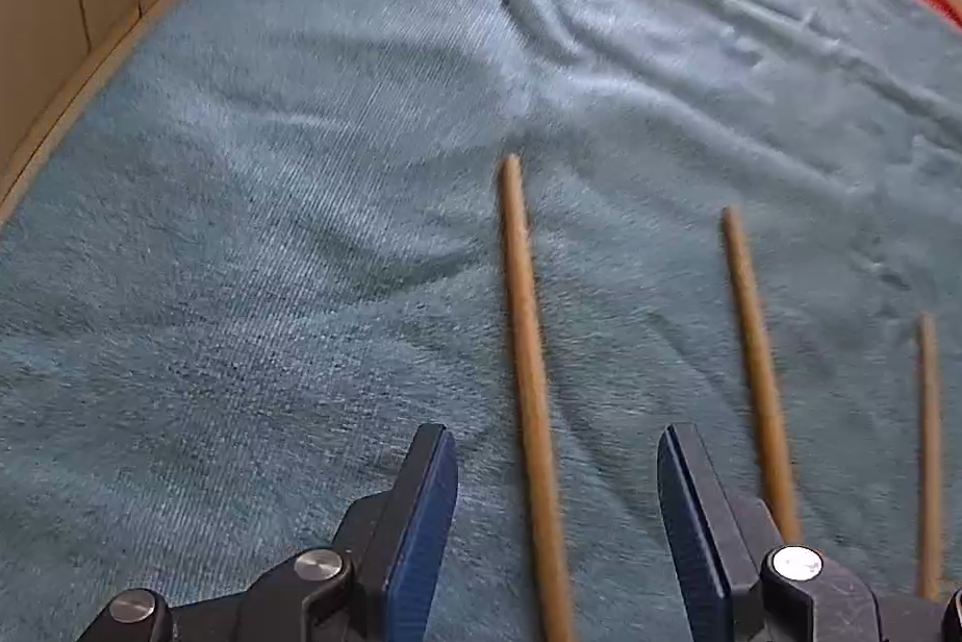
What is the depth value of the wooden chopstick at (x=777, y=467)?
Looks like 185 millimeters.
